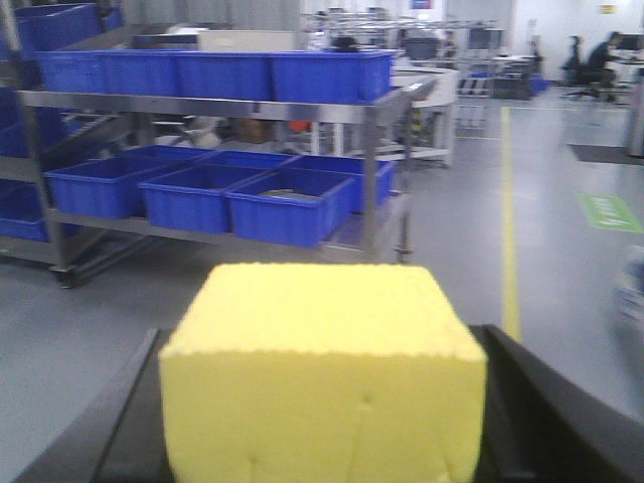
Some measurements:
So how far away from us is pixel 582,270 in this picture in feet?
7.7 feet

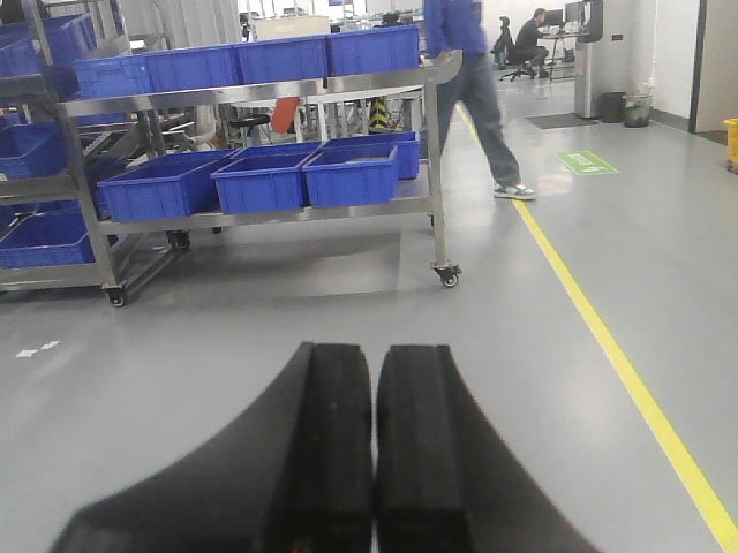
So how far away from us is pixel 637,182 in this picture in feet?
11.1 feet

